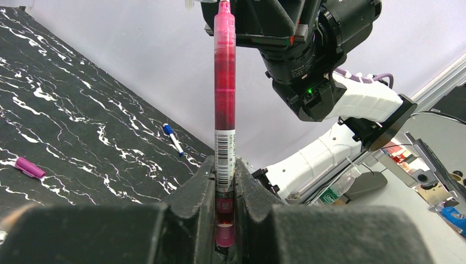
Query: Which way is the magenta pen cap @ (23,164), left or right of the gripper jaws?
1) left
2) right
Result: 1) left
Query: How far forward, along the gripper's axis, is the magenta pen cap @ (23,164) from the tips of the jaws?
1) 0.105 metres
2) 0.162 metres
Result: 1) 0.105 metres
